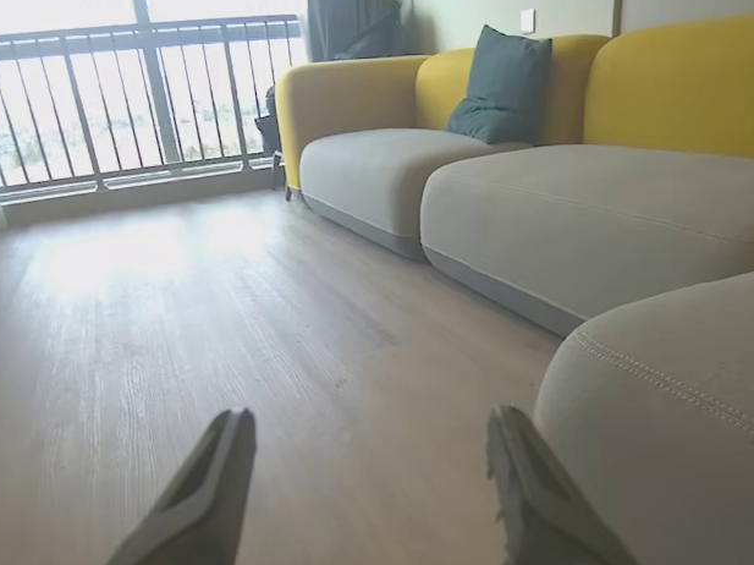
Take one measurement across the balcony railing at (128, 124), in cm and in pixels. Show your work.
Real size ~ 79.6 cm
Edges: (120, 26), (134, 182)
Size in the image = sqrt((134 - 120)**2 + (182 - 26)**2) = 157 px
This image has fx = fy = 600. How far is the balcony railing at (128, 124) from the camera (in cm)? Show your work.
Depth = focal length * real size / size in the image = 600 * 79.6 / 157 = 304.2 cm
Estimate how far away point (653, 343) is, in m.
0.59
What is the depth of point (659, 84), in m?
1.55
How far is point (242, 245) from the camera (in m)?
2.30
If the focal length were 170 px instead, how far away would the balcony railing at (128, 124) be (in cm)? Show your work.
Depth = focal length * real size / size in the image = 170 * 79.6 / 157 = 86.2 cm
